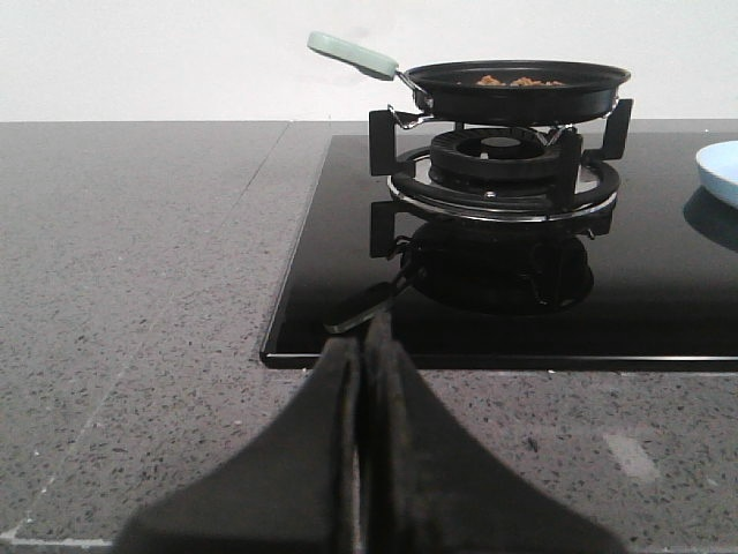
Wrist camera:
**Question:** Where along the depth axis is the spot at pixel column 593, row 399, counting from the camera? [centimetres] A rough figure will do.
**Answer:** The camera is 23 cm from the spot at pixel column 593, row 399.

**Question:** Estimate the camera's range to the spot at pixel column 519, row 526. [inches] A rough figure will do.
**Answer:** 2 in or so.

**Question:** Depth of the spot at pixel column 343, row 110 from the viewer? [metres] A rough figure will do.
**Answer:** 0.71 m or so.

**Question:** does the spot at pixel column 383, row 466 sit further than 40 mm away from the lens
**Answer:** Yes.

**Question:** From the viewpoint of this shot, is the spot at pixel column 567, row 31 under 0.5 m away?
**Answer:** No.

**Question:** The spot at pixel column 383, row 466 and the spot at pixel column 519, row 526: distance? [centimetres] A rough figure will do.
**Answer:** My estimate is 3 cm.

